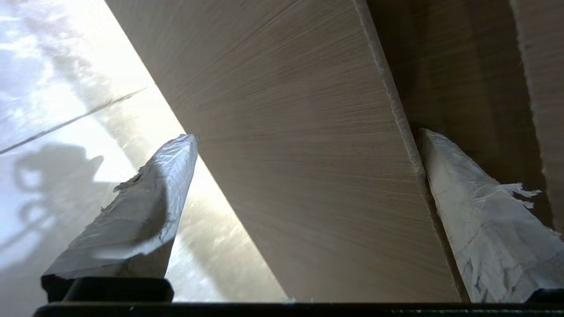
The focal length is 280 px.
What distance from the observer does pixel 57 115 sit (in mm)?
494
